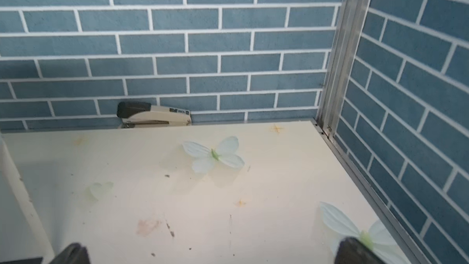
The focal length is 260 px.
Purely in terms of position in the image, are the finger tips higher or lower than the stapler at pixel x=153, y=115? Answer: lower
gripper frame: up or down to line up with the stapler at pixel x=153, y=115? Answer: down
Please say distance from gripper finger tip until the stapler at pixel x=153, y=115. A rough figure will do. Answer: 43 centimeters
